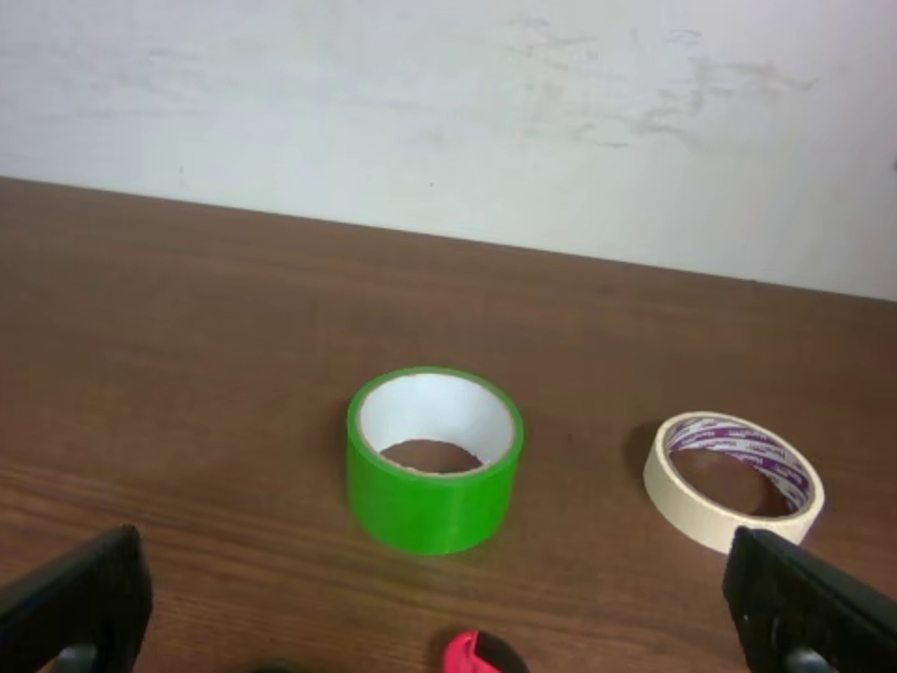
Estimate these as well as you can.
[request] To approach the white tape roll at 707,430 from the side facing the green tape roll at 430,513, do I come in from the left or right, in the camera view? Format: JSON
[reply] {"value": "left"}
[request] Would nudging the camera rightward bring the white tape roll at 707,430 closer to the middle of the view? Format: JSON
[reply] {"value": "yes"}
